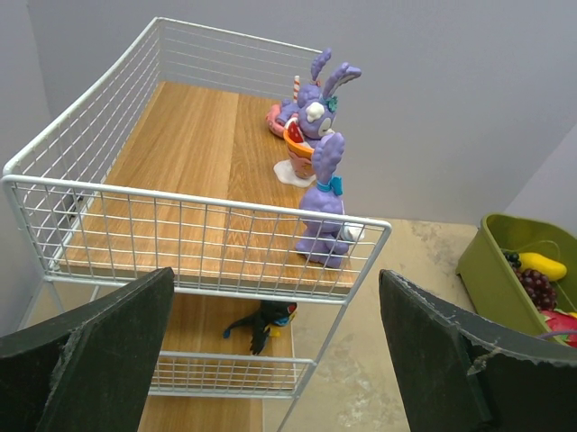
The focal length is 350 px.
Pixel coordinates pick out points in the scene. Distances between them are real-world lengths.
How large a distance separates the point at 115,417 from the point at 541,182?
1155 mm

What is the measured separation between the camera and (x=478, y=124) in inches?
33.12

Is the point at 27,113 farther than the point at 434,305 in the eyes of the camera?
Yes

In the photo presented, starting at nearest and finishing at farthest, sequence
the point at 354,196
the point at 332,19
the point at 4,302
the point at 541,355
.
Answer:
the point at 541,355 → the point at 4,302 → the point at 332,19 → the point at 354,196

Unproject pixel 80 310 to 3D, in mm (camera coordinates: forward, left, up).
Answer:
(97, 60, -26)

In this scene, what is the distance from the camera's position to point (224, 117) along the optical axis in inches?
14.98

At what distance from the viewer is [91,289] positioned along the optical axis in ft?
2.119

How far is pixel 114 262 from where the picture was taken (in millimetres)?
211

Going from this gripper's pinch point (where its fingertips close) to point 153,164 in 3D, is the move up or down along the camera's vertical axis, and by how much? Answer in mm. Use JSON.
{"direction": "up", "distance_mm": 70}

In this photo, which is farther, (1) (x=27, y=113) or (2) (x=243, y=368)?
(1) (x=27, y=113)

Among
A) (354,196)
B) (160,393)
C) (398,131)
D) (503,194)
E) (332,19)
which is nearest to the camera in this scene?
(160,393)

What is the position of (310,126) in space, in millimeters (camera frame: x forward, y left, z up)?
(274, -13, 72)

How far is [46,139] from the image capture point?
0.605ft

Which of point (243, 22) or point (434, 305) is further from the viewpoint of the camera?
point (243, 22)

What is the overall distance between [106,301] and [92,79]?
0.694 meters

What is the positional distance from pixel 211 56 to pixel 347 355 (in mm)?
621

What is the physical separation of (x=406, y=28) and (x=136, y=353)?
0.734m

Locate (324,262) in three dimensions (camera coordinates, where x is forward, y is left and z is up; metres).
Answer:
(0.245, -0.021, -0.030)

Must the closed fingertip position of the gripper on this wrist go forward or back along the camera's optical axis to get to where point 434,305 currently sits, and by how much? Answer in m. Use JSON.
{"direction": "back", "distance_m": 0.049}

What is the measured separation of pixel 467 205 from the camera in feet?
3.406

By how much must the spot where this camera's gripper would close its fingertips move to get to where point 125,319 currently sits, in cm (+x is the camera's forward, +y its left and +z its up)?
(-4.4, 4.2, -0.6)

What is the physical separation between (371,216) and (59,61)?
80.1 centimetres

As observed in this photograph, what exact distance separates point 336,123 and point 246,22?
0.920 ft

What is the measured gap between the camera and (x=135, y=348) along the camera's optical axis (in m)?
0.111

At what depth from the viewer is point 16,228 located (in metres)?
0.572

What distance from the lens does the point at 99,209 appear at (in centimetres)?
24.3

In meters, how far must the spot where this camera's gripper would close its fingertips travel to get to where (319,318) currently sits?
0.599
